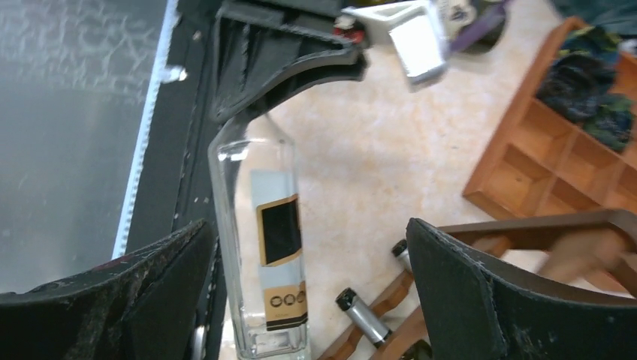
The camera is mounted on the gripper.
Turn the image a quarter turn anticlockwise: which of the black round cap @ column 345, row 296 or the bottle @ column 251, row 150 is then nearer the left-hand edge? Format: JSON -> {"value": "the bottle"}
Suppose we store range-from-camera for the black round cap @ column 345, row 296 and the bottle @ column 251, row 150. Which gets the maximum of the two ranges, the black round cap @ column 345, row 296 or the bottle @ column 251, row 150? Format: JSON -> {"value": "the black round cap"}
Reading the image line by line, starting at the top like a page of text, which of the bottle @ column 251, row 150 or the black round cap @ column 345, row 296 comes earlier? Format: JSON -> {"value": "the bottle"}
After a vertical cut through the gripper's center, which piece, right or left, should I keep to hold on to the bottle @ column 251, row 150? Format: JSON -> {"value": "left"}
